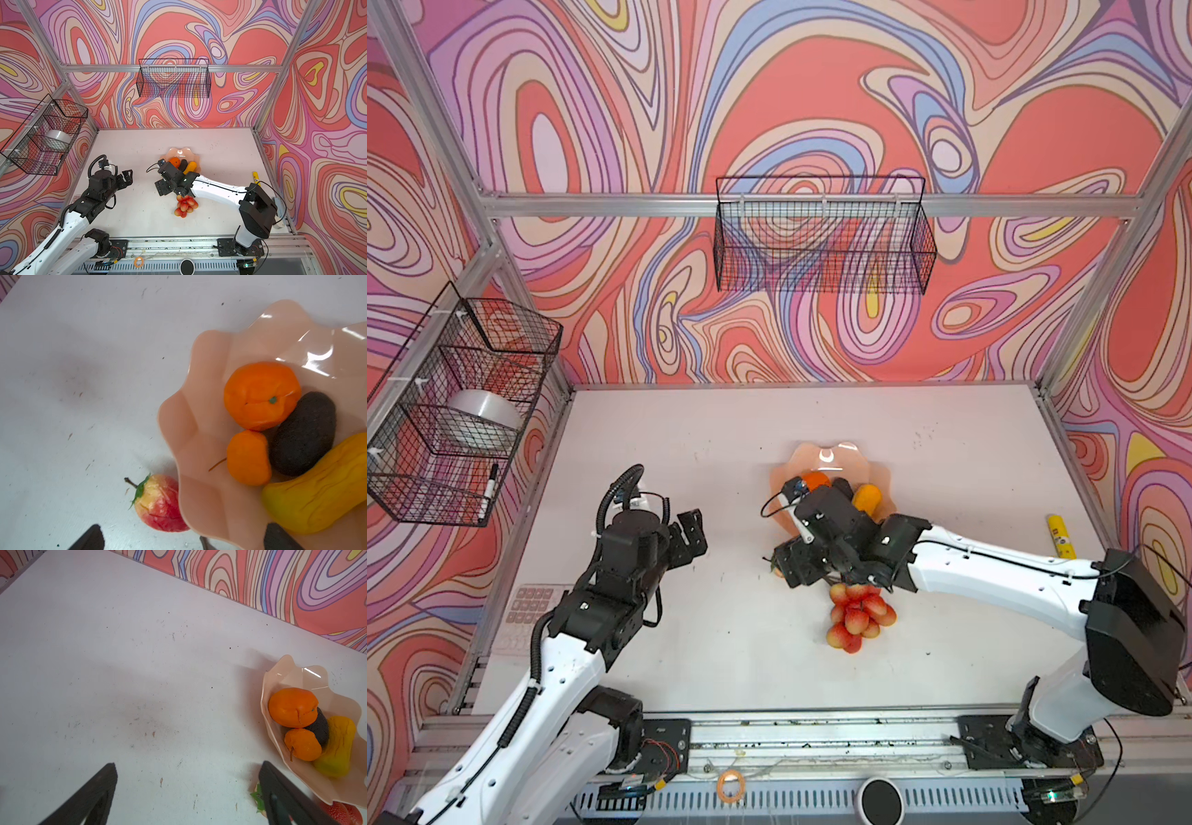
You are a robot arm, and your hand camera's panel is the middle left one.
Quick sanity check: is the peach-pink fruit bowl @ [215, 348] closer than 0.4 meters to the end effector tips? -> yes
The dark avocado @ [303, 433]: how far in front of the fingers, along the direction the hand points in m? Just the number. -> 0.101
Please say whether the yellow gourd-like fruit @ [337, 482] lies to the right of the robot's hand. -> yes
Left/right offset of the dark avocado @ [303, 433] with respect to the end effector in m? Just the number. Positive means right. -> 0.119
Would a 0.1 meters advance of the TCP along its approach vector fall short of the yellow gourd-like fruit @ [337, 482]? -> no
